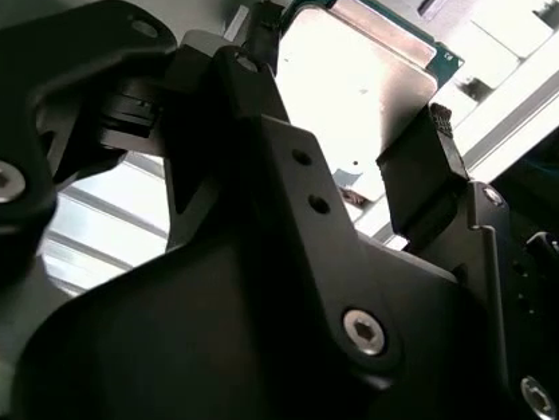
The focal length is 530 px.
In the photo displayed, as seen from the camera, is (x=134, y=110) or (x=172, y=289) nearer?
(x=172, y=289)

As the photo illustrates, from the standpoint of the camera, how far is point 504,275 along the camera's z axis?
9.7 cm

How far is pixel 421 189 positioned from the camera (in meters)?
0.145

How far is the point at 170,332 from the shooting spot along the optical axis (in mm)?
66

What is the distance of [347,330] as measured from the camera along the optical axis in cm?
6.7

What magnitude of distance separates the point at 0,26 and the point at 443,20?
17.2 centimetres

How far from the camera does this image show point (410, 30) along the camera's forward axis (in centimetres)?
14.8

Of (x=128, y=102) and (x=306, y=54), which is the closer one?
(x=128, y=102)

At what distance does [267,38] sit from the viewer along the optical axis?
13.7 cm

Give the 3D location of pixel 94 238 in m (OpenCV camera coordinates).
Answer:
(-0.104, 0.016, 0.303)

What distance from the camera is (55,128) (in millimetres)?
91

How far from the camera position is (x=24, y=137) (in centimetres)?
7.3

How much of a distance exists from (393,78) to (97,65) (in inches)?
3.43

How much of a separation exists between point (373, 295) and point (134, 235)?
0.245 meters

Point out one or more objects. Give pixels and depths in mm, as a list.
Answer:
- cpu (365,63): 148 mm

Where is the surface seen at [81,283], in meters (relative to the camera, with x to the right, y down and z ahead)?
(-0.123, 0.046, 0.336)

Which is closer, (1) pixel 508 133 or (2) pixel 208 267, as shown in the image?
(2) pixel 208 267

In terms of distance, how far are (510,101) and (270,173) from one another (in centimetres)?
17.6
